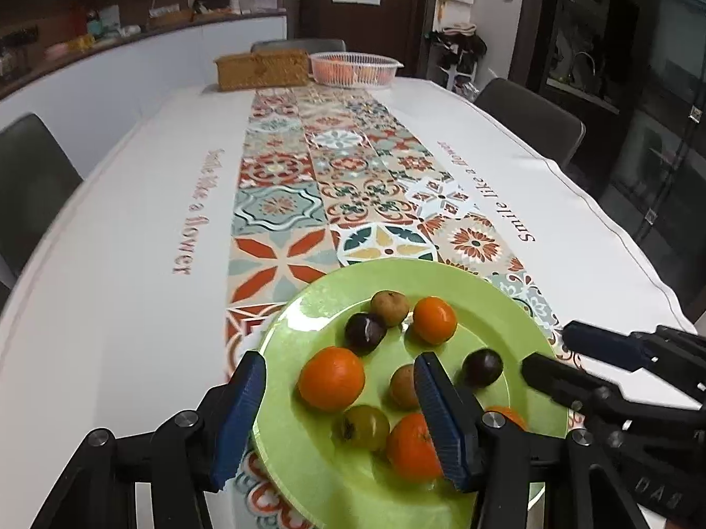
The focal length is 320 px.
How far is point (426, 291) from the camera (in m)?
0.25
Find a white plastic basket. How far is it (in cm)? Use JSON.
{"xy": [342, 70], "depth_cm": 71.4}
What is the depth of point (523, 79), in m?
1.35
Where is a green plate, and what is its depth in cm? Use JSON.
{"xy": [344, 490], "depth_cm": 14.7}
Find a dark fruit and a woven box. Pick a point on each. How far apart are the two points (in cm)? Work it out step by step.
Dark fruit: at (364, 330), depth ≈ 20.7 cm
Woven box: at (269, 67), depth ≈ 71.1 cm
Gap across the image ≈ 63.0 cm
Depth gap = 71.1 − 20.7 = 50.4 cm
Straight-line distance = √(gap across the image² + depth gap²) = √(63.0² + 50.4²) = 80.7 cm
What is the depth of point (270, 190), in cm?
36.8
